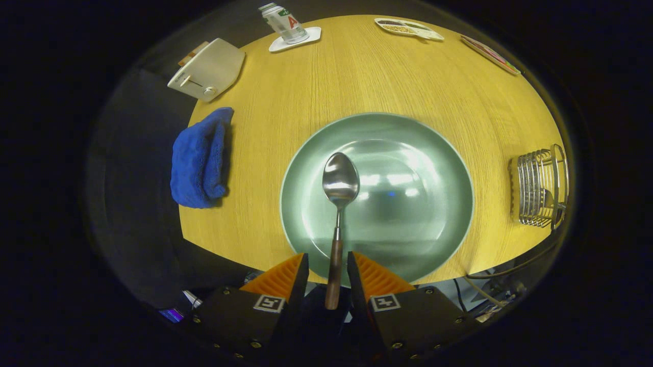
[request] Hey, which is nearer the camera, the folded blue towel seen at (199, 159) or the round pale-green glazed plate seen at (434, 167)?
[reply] round pale-green glazed plate
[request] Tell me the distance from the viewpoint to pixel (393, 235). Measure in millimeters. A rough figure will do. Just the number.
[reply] 160
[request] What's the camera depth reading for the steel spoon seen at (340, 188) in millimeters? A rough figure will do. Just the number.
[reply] 171
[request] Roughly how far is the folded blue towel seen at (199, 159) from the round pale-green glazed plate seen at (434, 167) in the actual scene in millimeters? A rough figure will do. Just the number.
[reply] 301
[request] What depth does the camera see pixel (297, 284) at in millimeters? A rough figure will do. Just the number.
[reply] 94
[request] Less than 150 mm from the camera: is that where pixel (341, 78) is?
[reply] no
